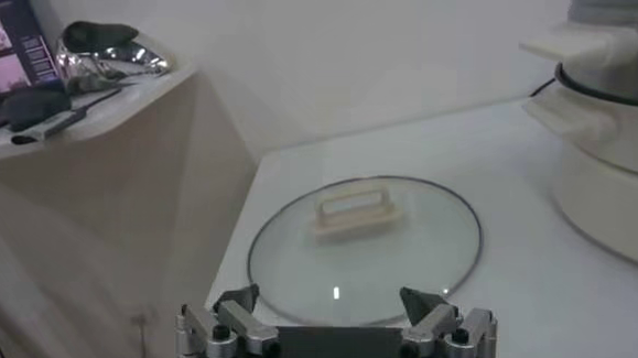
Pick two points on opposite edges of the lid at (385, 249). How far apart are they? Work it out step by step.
Real size ≈ 27.6 cm
Opposite edges: (248, 262), (482, 240)
Size in the image = √((482 − 248)² + (262 − 240)²) = 235 px
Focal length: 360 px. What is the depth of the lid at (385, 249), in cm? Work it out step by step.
Distance from the camera = focal length × real size / size in the image = 360 × 27.6 / 235 = 42.3 cm
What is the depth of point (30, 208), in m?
0.872
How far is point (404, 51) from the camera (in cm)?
65.9
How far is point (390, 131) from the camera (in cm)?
70.4
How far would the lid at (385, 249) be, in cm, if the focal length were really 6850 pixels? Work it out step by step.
Distance from the camera = focal length × real size / size in the image = 6850 × 27.6 / 235 = 804.5 cm
